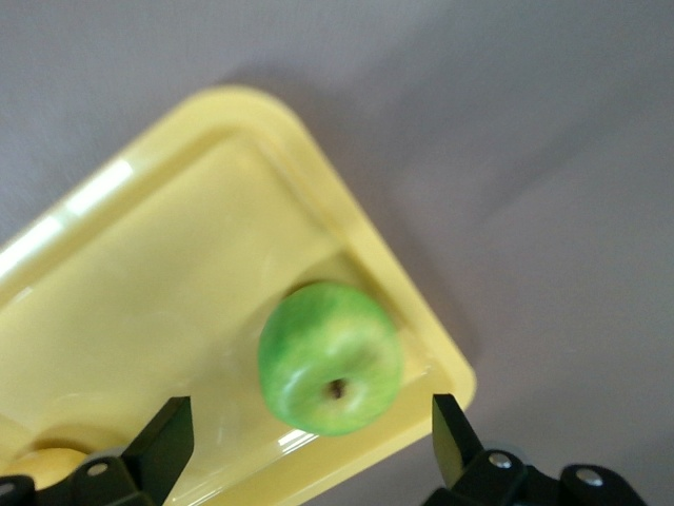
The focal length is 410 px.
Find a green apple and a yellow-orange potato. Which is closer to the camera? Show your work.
Green apple: pixel (331, 359), depth ≈ 20.7 cm
Yellow-orange potato: pixel (43, 467), depth ≈ 26.9 cm
Compare the depths: 20.7 < 26.9
Closer to the camera: green apple
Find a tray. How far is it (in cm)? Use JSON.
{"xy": [158, 274], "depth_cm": 23.7}
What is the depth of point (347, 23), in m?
0.191
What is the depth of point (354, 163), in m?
0.223
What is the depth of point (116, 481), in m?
0.098
